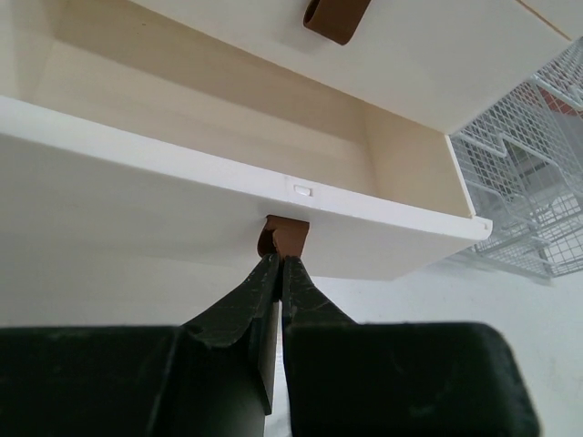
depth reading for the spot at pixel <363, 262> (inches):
8.0
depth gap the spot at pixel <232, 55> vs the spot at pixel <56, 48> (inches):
2.3
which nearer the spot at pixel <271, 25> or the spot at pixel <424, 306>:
spot at pixel <271, 25>
